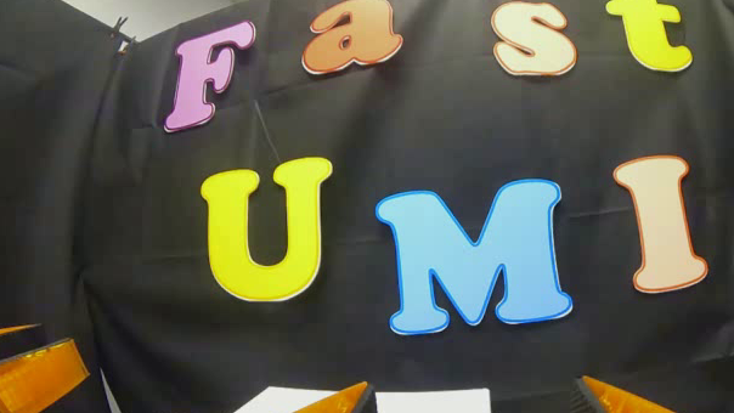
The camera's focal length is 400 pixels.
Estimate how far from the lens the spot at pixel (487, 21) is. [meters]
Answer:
0.761
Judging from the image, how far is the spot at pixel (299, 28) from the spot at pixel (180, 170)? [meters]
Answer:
0.478
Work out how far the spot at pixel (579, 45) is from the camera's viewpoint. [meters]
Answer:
0.701
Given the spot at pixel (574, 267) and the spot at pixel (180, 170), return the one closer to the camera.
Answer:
spot at pixel (574, 267)
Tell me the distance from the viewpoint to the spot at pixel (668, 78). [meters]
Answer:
0.629
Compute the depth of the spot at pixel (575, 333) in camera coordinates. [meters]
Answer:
0.621
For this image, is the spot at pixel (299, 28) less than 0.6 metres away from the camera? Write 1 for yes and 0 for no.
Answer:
0
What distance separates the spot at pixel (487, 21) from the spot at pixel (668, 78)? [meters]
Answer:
0.441
